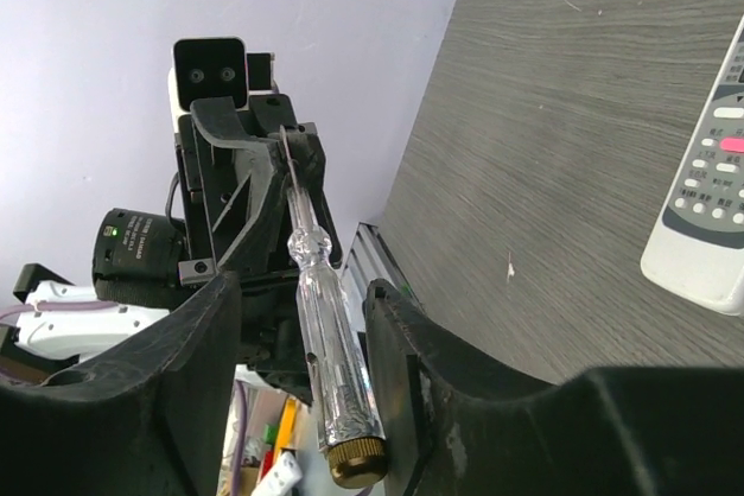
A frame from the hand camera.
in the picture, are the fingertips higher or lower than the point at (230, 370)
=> Higher.
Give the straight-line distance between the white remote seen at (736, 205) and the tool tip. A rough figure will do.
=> ~190 millimeters.
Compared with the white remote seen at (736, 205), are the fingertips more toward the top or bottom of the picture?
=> Bottom.
